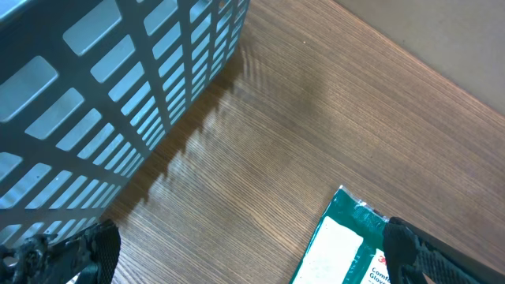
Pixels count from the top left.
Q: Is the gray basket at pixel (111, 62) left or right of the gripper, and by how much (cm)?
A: It comes to 6.9 centimeters left.
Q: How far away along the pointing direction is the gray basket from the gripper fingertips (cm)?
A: 5.8 centimeters ahead.
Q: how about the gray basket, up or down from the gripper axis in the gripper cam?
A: Up, as the camera sees it.
